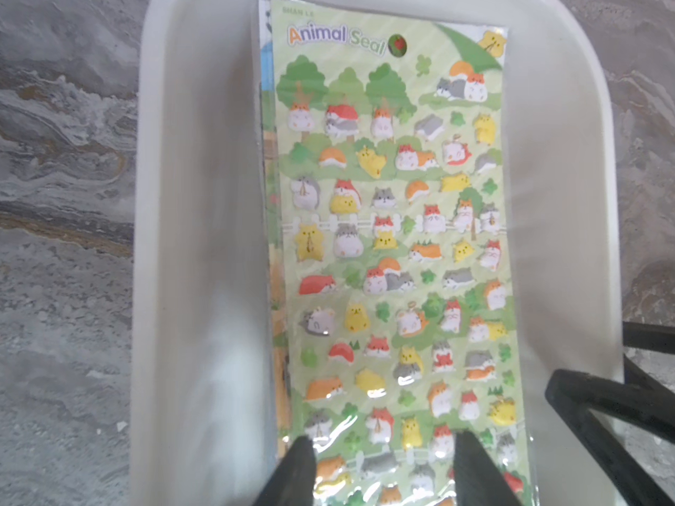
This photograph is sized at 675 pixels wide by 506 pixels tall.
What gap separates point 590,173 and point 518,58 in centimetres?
5.5

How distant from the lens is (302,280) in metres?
0.126

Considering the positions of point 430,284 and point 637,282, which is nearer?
point 430,284

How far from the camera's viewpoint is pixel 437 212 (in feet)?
0.447

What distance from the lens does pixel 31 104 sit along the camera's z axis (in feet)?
0.501

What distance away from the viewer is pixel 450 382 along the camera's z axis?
0.135 m

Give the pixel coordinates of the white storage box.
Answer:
[194,255]

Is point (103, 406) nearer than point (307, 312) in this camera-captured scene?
No

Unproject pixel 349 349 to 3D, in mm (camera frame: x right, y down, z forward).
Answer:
(5, 32, 128)

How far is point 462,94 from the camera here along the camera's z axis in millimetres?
137

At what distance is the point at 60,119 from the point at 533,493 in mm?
237

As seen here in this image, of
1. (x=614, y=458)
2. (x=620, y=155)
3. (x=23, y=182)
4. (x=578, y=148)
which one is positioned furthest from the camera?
(x=620, y=155)

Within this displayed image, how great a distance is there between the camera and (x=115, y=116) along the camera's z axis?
0.517ft

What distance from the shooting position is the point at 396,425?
0.130 m

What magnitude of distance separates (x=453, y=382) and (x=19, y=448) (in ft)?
0.538

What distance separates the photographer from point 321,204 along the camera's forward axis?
0.128 m

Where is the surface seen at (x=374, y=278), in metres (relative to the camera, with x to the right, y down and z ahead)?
(0.014, 0.009, 0.131)

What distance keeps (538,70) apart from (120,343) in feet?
0.656
